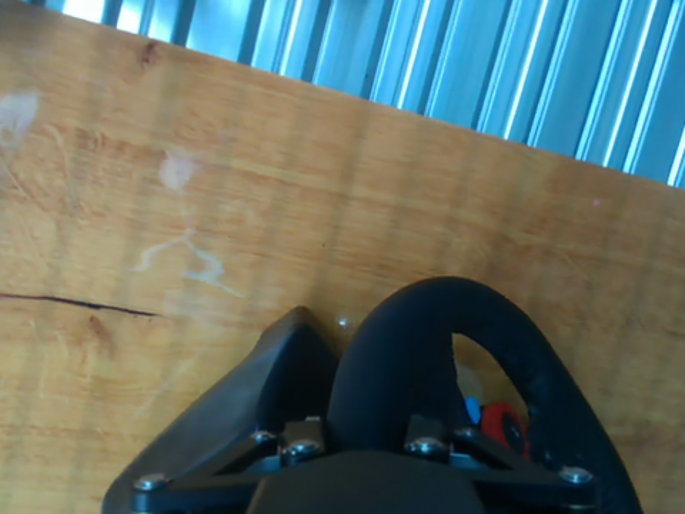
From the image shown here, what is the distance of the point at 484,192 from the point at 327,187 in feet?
0.360

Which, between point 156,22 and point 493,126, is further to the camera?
point 493,126

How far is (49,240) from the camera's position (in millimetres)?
400

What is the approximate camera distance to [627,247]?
46.8 centimetres

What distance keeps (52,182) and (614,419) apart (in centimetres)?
43.0

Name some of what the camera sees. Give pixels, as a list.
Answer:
- red button [503, 426]

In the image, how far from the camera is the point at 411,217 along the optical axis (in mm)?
436

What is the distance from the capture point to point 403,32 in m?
0.414

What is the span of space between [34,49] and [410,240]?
0.833 feet

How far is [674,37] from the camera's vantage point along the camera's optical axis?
17.58 inches

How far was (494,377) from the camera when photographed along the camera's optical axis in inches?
18.43

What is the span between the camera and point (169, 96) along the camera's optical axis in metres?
0.395

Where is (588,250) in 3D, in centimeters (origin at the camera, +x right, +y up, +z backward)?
(18.0, 0.5, -46.3)

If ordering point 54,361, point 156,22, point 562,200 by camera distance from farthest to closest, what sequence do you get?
point 562,200, point 54,361, point 156,22

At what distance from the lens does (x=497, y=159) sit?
43.8cm

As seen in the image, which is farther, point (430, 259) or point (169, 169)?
point (430, 259)

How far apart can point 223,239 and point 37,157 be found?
0.116m

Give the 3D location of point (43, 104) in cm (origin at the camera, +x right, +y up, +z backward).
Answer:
(-17.3, 8.8, -38.4)
